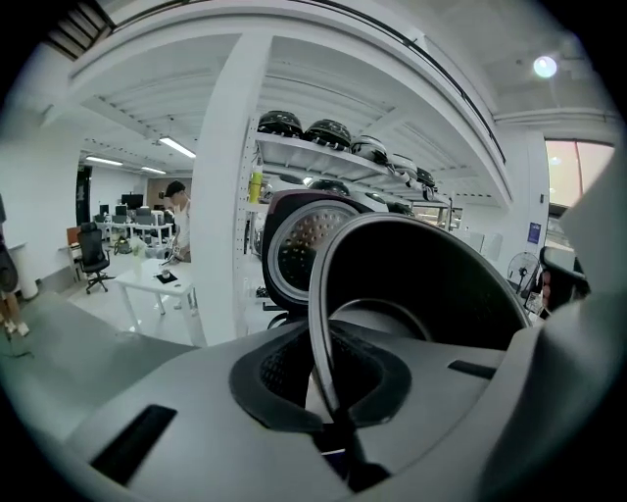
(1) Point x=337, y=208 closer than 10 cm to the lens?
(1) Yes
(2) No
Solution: (2)
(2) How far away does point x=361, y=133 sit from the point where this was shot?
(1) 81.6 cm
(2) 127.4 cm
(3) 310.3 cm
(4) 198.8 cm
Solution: (4)
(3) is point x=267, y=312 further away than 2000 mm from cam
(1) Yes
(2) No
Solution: (2)
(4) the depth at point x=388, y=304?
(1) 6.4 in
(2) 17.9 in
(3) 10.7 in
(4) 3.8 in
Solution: (1)
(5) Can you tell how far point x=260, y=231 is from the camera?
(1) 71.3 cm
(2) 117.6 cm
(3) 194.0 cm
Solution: (2)
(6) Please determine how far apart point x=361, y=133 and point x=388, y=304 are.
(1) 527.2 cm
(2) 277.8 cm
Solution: (2)
